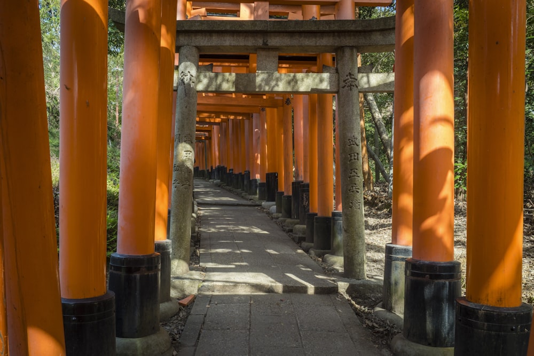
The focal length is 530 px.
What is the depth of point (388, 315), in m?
5.672
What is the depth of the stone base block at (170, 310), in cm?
570.7
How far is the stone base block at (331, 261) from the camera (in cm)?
882.8
